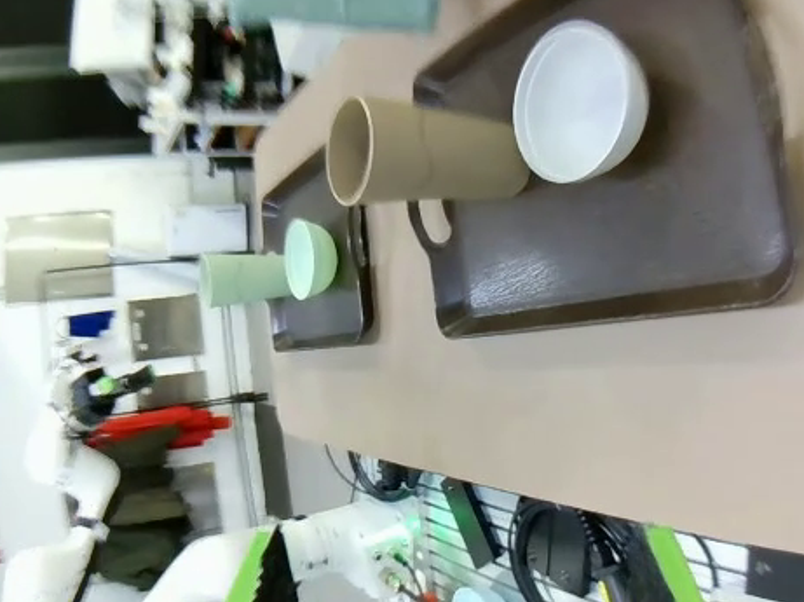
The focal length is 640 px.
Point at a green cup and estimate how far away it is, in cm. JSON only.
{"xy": [232, 278], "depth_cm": 93.8}
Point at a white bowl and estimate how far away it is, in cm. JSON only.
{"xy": [581, 95], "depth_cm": 46.2}
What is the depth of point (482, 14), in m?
0.565
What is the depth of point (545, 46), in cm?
42.8
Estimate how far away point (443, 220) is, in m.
0.669
